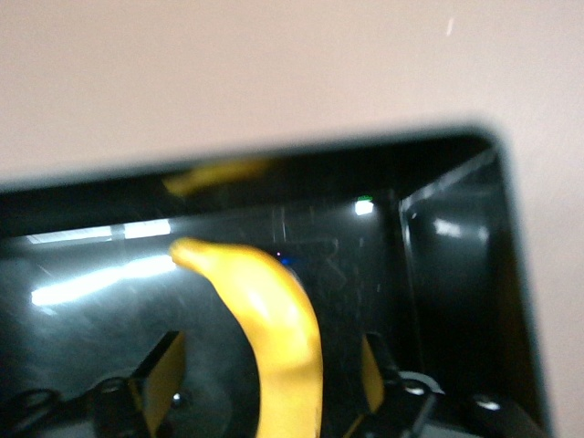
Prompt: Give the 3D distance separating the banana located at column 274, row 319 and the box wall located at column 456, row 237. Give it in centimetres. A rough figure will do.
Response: 9

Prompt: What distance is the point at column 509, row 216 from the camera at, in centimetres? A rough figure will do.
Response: 13

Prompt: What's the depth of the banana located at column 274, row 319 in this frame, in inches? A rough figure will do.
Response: 6

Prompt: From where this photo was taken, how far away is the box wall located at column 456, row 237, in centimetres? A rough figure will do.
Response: 17

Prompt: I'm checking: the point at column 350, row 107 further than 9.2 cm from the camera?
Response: Yes.

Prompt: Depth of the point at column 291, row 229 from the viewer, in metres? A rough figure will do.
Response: 0.21

